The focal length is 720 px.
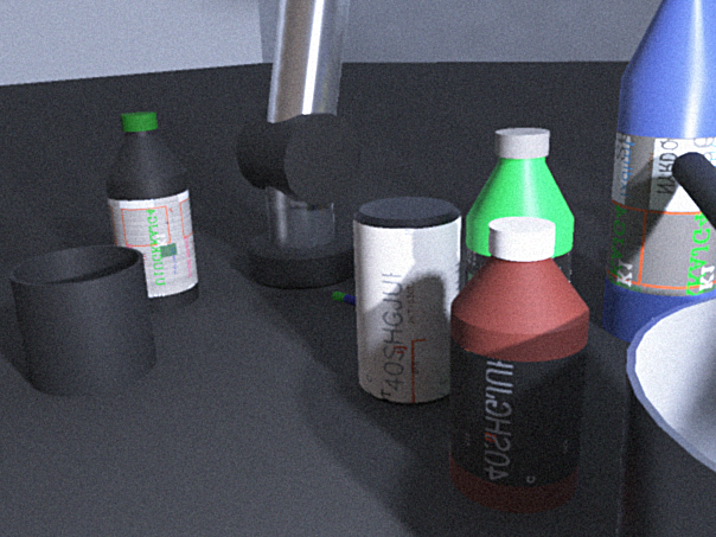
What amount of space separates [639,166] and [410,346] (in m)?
0.207

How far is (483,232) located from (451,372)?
0.311ft

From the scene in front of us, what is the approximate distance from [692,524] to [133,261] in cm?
42.6

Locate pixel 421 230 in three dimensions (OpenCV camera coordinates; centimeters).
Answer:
(3.7, -2.2, 42.1)

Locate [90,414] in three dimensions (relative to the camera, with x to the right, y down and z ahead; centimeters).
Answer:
(-17.3, 9.4, 46.1)

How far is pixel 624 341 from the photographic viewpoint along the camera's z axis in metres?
0.543

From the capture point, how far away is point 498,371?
338 mm

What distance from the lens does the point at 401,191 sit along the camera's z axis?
3.466ft

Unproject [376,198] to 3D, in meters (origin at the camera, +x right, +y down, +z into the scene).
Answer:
(0.026, -0.098, 1.019)

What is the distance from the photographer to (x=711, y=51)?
0.473 metres

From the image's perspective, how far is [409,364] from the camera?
1.466ft

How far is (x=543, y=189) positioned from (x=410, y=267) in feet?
0.285

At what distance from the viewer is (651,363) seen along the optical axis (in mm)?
288

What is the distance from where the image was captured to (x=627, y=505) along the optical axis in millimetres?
247

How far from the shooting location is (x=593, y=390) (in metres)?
0.474

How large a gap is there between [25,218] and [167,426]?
0.661m

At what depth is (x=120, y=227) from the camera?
0.609 metres
